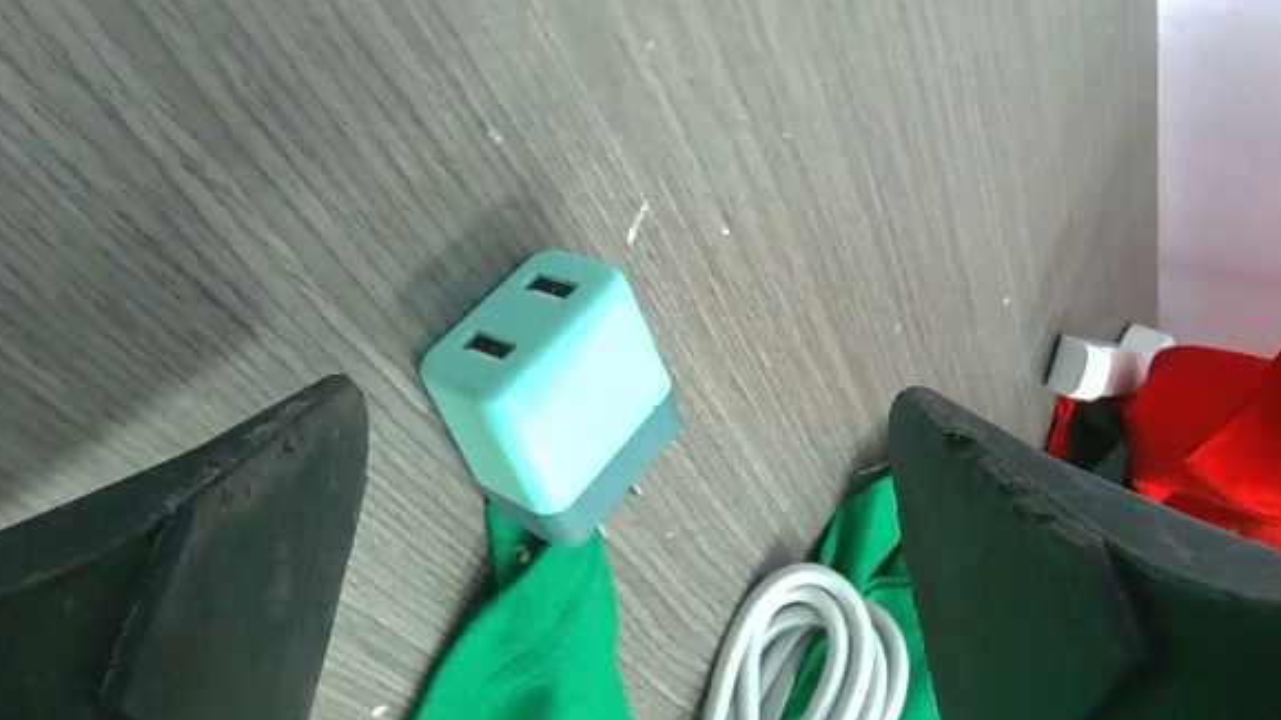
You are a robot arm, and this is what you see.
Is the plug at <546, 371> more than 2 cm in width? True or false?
True
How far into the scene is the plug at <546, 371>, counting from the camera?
17.4 cm
